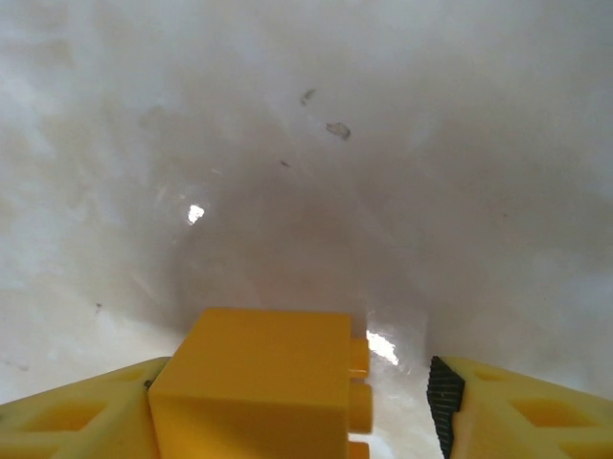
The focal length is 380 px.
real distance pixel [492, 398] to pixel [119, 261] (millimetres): 92
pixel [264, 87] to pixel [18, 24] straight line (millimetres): 56
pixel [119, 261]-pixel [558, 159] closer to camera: pixel [558, 159]
